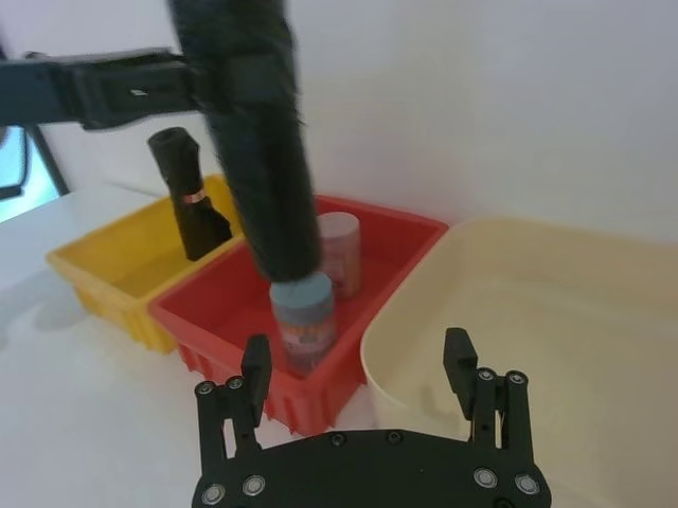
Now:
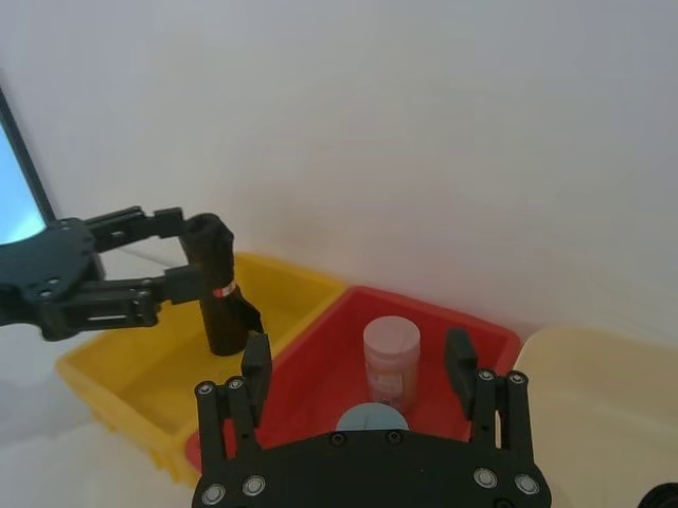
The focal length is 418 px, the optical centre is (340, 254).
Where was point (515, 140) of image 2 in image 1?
[436, 41]
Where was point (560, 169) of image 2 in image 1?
[475, 66]
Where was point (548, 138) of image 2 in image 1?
[462, 36]
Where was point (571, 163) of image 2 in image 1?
[483, 59]
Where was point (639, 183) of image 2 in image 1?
[538, 73]
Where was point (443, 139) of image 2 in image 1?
[378, 46]
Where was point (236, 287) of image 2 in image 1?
[206, 197]
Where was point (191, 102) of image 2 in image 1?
[163, 29]
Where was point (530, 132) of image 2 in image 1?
[447, 32]
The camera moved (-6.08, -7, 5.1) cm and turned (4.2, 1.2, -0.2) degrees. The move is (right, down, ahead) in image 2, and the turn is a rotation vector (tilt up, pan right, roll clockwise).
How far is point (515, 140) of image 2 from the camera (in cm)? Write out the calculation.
In image 1: (436, 41)
Lens distortion: small
With the camera's turn undone = (436, 41) rotated by (-4.2, -1.2, 0.2) degrees = (424, 79)
Parallax in x = 424 - 515 = -91 px
Pixels from centre = 424 - 340 = 84 px
Depth = (focal length * move right - pixels from centre * move ahead) / parallax = (418 * (-6.08) - 84 * 5.1) / (-91) = (-2541.44 - 428.4) / (-91) = -2969.84 / (-91) = 32.6 cm
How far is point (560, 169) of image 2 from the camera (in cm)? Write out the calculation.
In image 1: (475, 66)
Lens distortion: small
With the camera's turn undone = (475, 66) rotated by (-4.2, -1.2, 0.2) degrees = (462, 103)
Parallax in x = 462 - 560 = -98 px
Pixels from centre = 462 - 340 = 122 px
Depth = (focal length * move right - pixels from centre * move ahead) / parallax = (418 * (-6.08) - 122 * 5.1) / (-98) = (-2541.44 - 622.2) / (-98) = -3163.64 / (-98) = 32.3 cm
